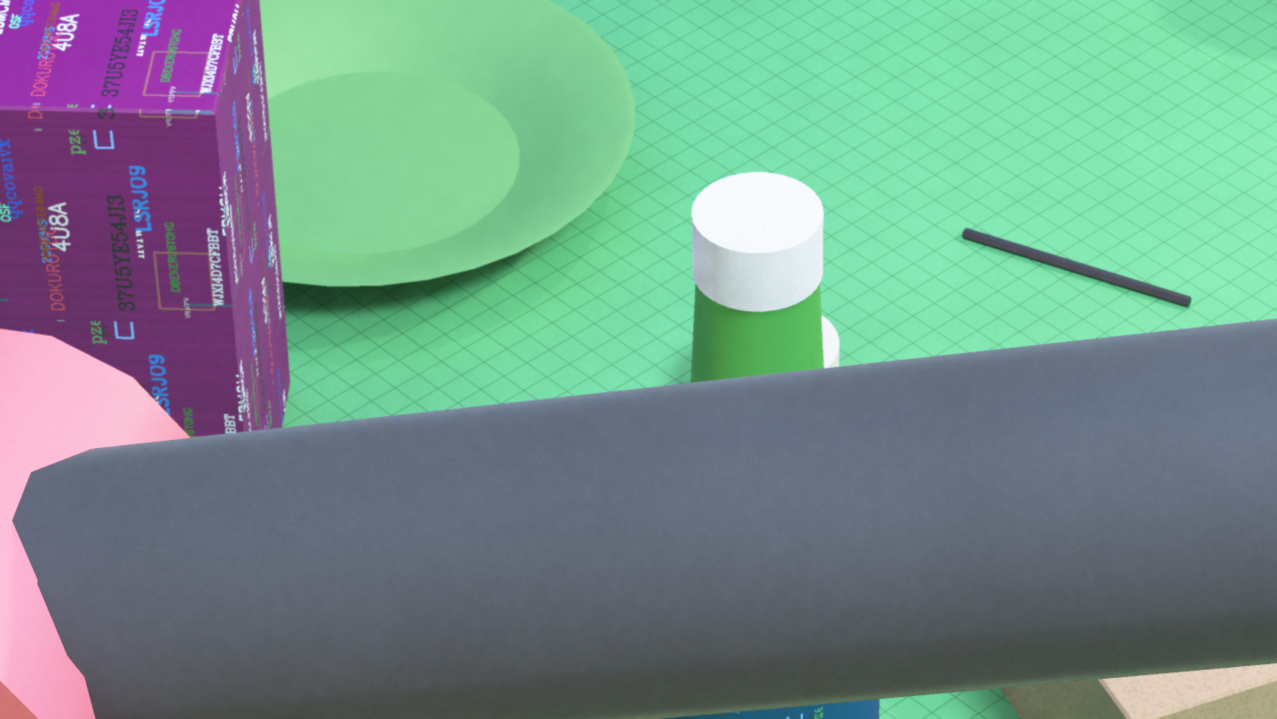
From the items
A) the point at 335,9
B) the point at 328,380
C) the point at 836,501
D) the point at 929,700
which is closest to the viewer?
the point at 836,501

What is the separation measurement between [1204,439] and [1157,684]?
1.524 ft

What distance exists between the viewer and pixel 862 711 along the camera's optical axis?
1.20 meters

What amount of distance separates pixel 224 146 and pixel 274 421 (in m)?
0.13

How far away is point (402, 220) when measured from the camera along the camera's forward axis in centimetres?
148.9

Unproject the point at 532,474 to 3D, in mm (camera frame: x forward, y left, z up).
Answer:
(835, 18, -20)

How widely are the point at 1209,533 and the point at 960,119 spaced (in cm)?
74.0

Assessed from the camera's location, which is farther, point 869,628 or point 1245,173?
point 1245,173

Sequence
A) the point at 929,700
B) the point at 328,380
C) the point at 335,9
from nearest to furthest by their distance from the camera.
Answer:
the point at 929,700
the point at 328,380
the point at 335,9

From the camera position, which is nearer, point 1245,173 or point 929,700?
point 929,700

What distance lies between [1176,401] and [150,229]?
1.775 feet

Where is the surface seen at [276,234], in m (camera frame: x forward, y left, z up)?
(1.397, 0.103, 0.036)

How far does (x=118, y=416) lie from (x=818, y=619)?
14.7 cm

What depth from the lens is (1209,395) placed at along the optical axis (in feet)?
2.63

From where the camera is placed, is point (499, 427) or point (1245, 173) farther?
point (1245, 173)

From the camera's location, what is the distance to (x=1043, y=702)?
4.271 feet

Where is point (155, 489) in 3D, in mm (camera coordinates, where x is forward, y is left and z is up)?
(859, 85, -23)

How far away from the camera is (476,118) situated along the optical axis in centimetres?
152.9

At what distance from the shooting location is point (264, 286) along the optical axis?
1.37 meters

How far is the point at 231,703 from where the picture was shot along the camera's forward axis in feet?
2.80

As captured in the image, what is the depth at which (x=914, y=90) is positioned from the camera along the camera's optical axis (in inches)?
60.74

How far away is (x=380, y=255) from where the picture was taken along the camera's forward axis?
1.47 metres

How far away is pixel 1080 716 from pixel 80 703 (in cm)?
47.6
